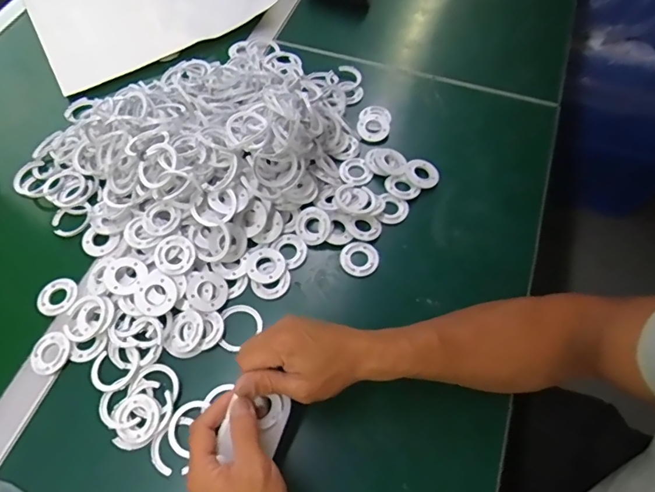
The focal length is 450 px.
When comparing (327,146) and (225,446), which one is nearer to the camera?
(225,446)

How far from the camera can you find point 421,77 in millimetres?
681

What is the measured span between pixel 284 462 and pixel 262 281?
18.9 centimetres

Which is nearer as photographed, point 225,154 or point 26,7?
point 225,154

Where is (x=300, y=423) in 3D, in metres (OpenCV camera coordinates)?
(-0.027, 0.174, 0.443)

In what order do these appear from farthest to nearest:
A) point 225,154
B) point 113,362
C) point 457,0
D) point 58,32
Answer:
point 457,0 → point 58,32 → point 225,154 → point 113,362

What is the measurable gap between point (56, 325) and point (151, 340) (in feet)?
0.368

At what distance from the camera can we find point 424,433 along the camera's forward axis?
1.433ft

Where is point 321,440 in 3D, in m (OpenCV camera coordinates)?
(-0.006, 0.189, 0.437)

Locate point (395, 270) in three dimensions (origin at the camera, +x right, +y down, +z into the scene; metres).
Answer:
(0.080, 0.029, 0.530)

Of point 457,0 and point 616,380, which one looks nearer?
point 616,380

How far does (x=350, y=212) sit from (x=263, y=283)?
5.22 inches

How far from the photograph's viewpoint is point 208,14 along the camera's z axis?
2.570 feet

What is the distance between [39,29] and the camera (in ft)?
2.454

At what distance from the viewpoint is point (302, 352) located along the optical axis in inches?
14.88

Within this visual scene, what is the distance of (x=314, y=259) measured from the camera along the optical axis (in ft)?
1.759

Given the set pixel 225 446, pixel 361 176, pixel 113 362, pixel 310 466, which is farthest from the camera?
pixel 361 176

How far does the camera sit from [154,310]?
477 mm

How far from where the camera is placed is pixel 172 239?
0.503m

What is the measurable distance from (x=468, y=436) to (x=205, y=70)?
58.7 centimetres

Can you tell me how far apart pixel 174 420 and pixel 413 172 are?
0.396 meters

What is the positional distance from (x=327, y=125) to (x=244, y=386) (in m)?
0.365

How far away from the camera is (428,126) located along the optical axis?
649 millimetres
